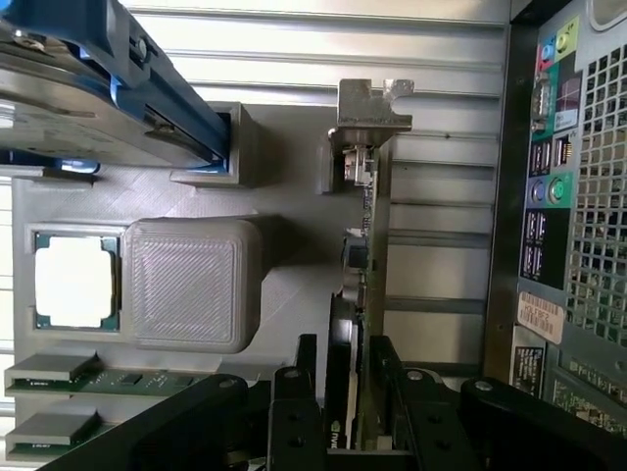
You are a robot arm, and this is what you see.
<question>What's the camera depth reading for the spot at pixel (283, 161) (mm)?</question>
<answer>218 mm</answer>
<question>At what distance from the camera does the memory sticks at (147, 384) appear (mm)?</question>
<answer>213 mm</answer>
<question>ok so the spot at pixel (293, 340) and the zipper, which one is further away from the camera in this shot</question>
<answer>not in view</answer>
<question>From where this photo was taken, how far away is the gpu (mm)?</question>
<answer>152 mm</answer>
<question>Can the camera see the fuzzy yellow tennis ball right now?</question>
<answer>no</answer>
